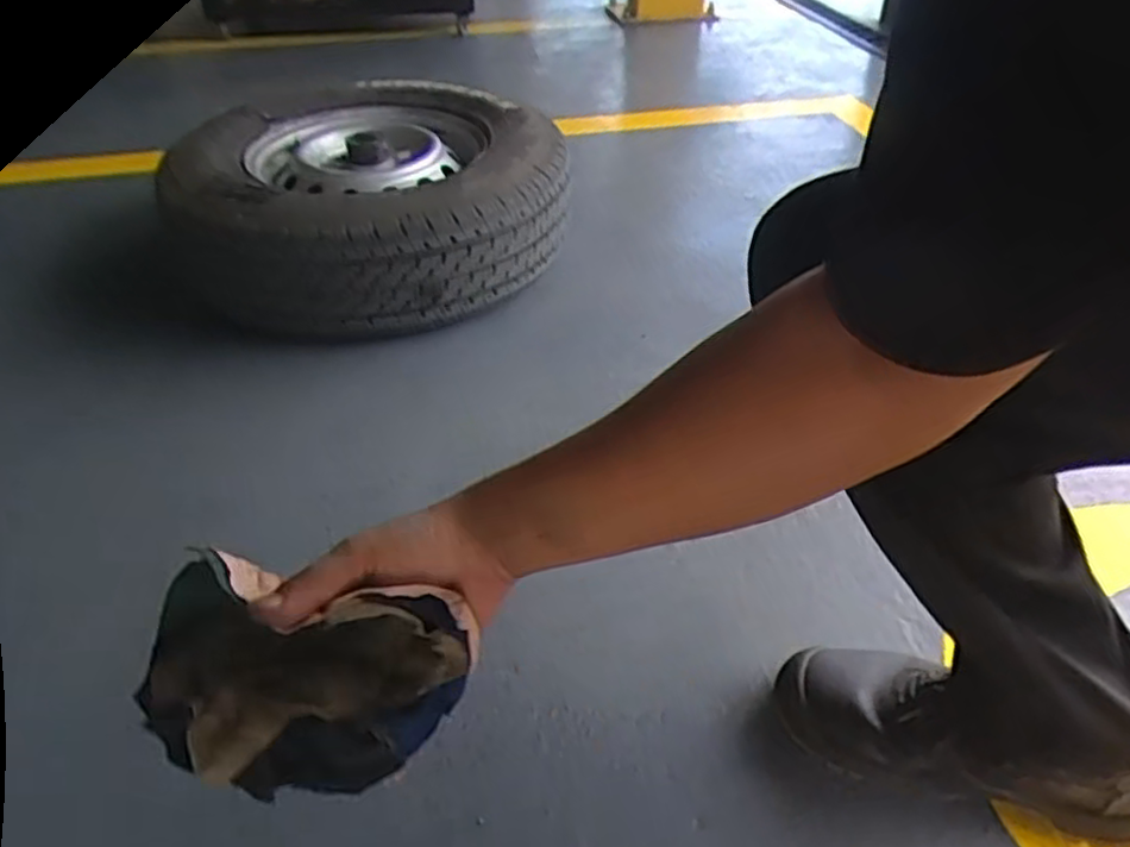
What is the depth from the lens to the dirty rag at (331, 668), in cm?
42.1
